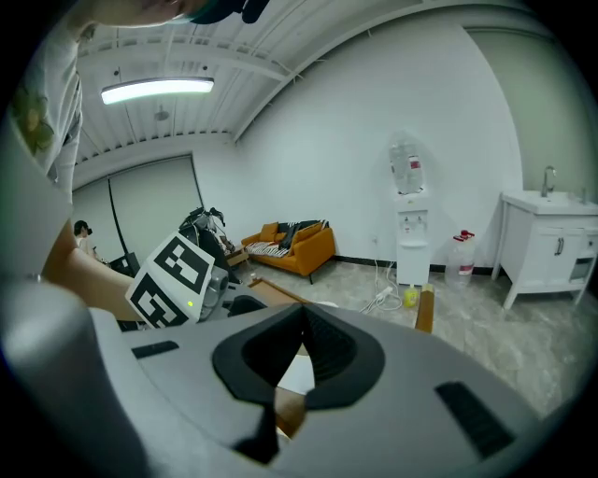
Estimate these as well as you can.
Query: What's the z-distance of the spot at pixel [207, 119] from the camera (centimetres)? A rough figure will do.
Result: 183 centimetres
Query: quick check: the spot at pixel [307, 121] or the spot at pixel [239, 230] closer to cam?
Result: the spot at pixel [307, 121]
Query: Which one is closer to the lens, the spot at pixel [371, 309] or the spot at pixel [184, 214], in this image?
Result: the spot at pixel [371, 309]
Query: distance from camera to the spot at pixel [219, 119] (centimetres)? A rough figure will do.
Result: 197 centimetres
Query: What is the distance between the camera and the spot at pixel [393, 217] (centimetres)? A rough figure will do.
Result: 131 centimetres
